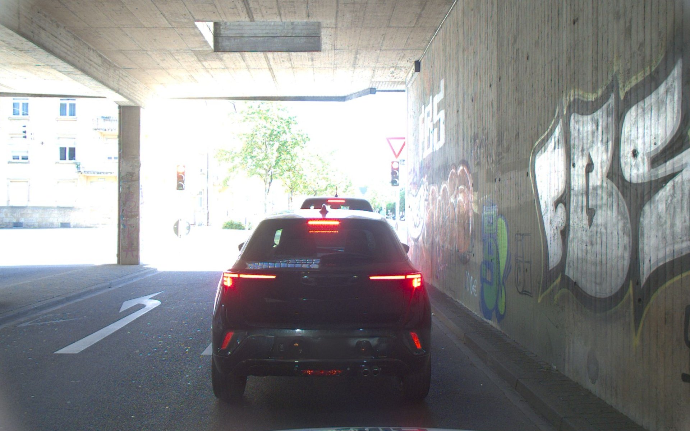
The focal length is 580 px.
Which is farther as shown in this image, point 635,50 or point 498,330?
point 498,330

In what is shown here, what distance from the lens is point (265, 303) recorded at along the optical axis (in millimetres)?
4365

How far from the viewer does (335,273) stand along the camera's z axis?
4273 mm

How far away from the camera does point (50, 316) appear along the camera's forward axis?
27.6 feet

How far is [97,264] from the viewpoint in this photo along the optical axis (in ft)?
53.4

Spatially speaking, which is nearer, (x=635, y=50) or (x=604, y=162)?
(x=635, y=50)

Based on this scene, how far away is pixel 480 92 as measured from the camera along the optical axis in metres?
8.39

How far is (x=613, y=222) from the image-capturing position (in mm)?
4508

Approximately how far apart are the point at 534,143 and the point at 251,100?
1258 centimetres

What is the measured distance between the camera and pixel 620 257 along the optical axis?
174 inches

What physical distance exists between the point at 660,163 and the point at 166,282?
10.8m

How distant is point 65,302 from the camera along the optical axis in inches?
372

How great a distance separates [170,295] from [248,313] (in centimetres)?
693

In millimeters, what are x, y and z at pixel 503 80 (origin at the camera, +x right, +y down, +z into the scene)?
(1914, -1572, 7285)

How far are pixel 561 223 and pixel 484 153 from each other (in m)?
2.84

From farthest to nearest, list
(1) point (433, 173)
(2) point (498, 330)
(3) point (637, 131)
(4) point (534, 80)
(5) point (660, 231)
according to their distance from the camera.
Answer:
(1) point (433, 173), (2) point (498, 330), (4) point (534, 80), (3) point (637, 131), (5) point (660, 231)

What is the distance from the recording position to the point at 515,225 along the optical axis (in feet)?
22.5

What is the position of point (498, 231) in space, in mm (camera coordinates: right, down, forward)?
(1935, 245, 7612)

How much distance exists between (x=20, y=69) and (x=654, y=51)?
14478mm

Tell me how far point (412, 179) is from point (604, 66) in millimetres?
10403

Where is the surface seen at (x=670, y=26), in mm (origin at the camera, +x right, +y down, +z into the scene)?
(2089, -1160, 3794)

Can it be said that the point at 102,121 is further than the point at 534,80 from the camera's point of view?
Yes

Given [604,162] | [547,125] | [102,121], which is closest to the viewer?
[604,162]
